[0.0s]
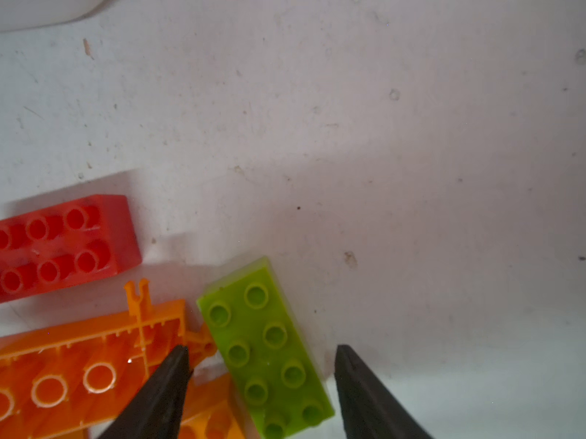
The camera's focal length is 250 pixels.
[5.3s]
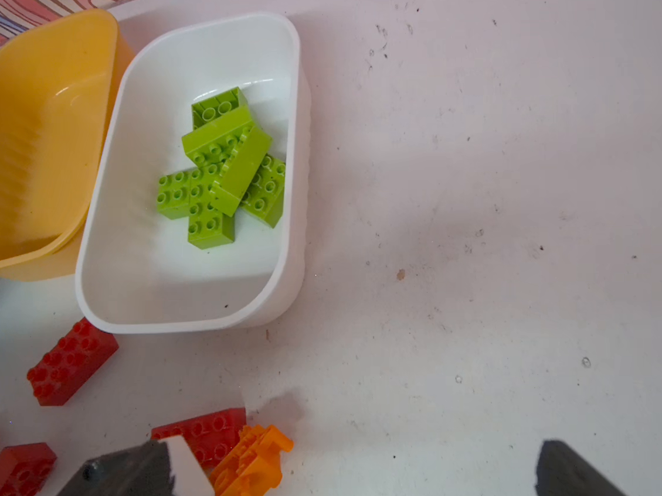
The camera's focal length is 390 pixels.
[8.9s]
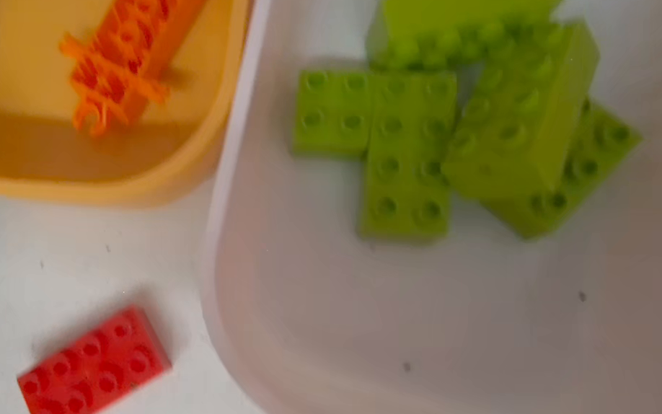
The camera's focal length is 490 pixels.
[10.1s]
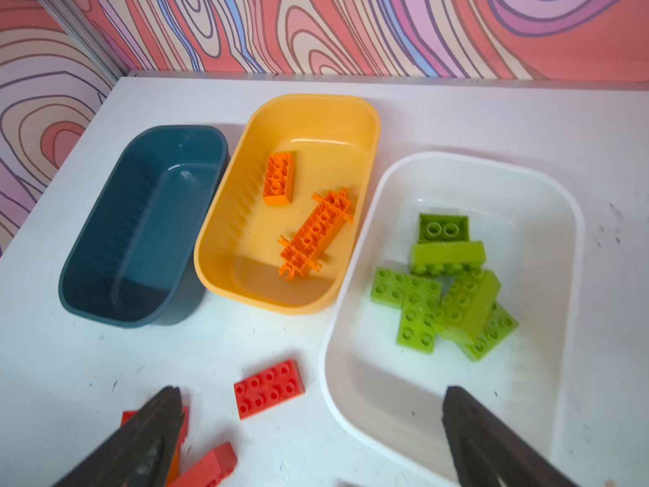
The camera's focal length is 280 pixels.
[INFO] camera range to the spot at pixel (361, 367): 27.7 centimetres.
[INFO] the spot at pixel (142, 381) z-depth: 31.4 centimetres.
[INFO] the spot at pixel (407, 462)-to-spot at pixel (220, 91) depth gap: 28.8 centimetres.
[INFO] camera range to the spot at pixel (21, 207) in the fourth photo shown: 49.1 centimetres.
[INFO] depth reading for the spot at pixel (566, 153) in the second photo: 28.1 centimetres.
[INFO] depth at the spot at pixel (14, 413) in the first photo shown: 8.4 centimetres.
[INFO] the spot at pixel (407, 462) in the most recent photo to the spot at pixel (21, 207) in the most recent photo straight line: 71.9 centimetres.
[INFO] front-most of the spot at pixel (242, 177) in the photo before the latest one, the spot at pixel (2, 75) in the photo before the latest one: The spot at pixel (242, 177) in the photo before the latest one.
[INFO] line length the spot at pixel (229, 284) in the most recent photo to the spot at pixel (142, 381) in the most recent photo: 14.6 centimetres.
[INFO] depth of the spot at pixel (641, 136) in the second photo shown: 27.0 centimetres.
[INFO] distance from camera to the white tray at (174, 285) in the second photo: 33.9 centimetres.
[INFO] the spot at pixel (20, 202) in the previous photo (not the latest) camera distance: 21.8 centimetres.
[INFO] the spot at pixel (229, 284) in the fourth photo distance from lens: 31.7 centimetres.
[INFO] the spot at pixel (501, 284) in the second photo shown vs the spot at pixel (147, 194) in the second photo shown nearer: The spot at pixel (501, 284) in the second photo shown.
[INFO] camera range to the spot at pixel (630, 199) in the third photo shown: 24.8 centimetres.
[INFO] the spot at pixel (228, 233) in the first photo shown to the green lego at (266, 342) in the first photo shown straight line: 4.7 centimetres.
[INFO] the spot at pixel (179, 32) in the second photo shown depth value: 34.3 centimetres.
